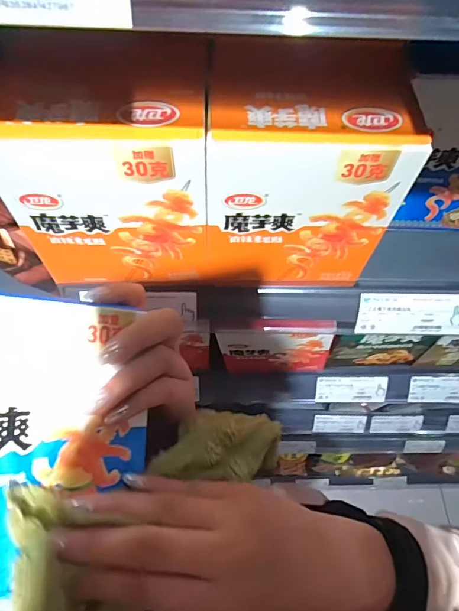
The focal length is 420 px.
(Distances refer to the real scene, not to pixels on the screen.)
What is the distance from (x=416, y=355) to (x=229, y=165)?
1.336 ft

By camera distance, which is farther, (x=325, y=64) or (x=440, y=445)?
(x=440, y=445)

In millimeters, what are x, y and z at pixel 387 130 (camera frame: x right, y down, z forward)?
(86, -95, 227)

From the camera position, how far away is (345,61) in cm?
26.4

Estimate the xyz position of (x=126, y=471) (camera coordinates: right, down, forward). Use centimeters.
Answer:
(-5.5, 8.8, 22.1)

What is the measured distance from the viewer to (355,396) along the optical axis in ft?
1.874

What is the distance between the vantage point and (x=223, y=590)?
0.189 metres

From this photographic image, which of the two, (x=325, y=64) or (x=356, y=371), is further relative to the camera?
(x=356, y=371)

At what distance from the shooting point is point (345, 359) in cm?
54.3

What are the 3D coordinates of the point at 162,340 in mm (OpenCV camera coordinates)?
(-37, 19, 232)

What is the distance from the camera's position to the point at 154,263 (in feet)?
1.019

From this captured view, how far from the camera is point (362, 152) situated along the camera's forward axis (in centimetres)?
22.5

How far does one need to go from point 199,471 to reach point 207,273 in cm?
15.0

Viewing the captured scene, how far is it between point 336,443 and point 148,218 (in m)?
0.863

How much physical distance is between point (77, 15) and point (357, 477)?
128.0cm

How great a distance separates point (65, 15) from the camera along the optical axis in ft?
0.463

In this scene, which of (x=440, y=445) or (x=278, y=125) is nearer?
(x=278, y=125)

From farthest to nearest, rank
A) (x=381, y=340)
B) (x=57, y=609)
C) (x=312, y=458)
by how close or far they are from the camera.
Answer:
1. (x=312, y=458)
2. (x=381, y=340)
3. (x=57, y=609)

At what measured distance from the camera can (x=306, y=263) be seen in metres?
0.320

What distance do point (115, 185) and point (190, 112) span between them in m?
0.059

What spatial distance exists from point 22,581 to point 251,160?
0.226 meters

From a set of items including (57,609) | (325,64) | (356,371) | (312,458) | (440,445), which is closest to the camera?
(57,609)

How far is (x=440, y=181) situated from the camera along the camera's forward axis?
32.7 centimetres
